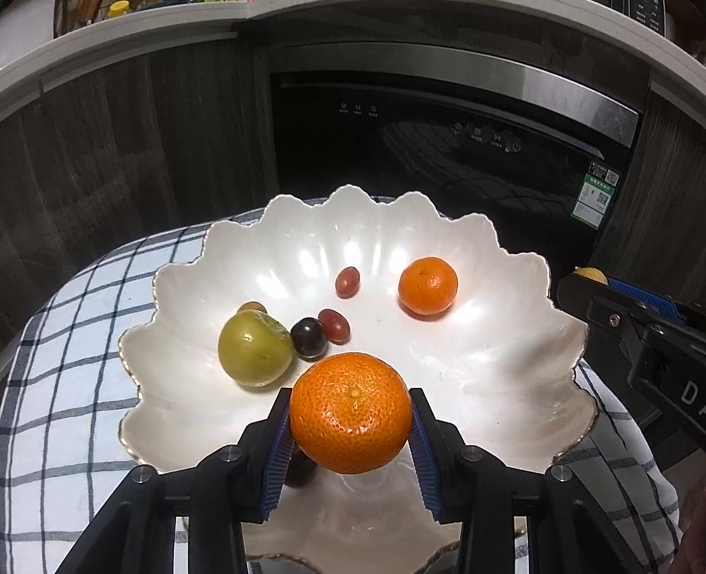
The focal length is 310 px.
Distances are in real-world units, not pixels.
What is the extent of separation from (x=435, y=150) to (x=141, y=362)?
43.4 centimetres

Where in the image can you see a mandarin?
(350, 413)

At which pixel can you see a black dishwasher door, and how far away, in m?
[455,142], 0.382 m

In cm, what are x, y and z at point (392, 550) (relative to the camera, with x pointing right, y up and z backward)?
(1.7, -10.7, -9.1)

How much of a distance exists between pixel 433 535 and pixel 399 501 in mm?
40

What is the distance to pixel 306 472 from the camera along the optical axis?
0.484 feet

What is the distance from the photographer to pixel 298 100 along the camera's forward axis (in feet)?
1.575

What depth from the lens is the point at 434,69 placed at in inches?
12.92

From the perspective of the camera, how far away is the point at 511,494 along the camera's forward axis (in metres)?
0.053

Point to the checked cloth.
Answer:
[78, 378]

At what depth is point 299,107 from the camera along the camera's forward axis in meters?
0.489

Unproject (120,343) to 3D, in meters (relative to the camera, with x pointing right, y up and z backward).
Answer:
(-0.136, -0.029, -0.139)

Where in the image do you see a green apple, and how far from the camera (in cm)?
(255,346), 16.9 cm

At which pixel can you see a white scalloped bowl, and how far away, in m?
(495,378), 0.189 m

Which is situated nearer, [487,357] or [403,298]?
[487,357]

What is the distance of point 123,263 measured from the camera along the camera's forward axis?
30.4 centimetres

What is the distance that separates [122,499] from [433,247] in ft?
0.872

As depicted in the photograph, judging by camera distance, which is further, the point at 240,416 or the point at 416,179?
the point at 416,179

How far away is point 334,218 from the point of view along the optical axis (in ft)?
0.900

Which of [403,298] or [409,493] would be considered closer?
[409,493]

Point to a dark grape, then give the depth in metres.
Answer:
(308,338), 0.199 metres

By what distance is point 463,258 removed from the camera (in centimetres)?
24.8

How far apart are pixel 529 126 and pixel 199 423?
45.3 cm
